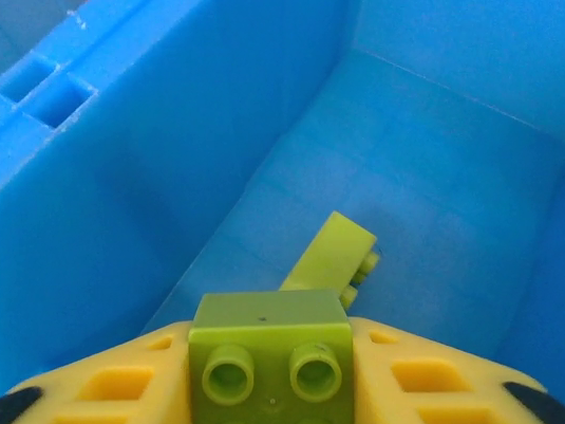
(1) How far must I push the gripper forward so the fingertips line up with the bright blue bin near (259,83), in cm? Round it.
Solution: 9 cm.
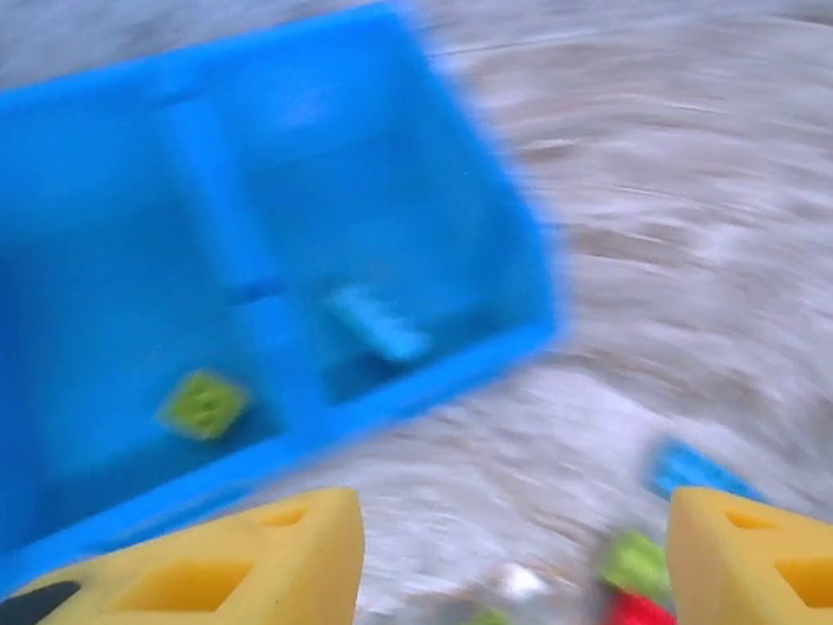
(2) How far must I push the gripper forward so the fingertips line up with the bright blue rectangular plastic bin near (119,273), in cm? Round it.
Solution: 31 cm.
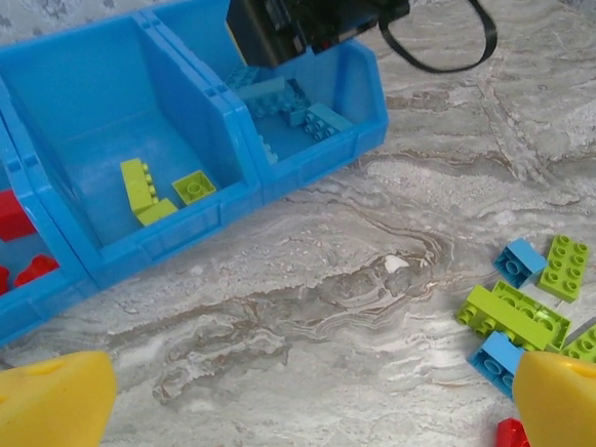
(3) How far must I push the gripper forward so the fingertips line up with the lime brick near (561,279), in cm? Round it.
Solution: 23 cm.
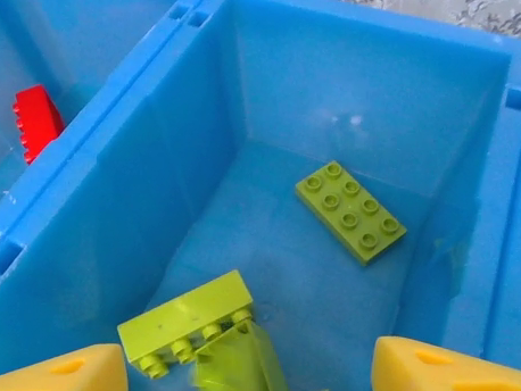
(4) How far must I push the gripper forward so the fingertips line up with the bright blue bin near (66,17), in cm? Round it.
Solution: 24 cm.
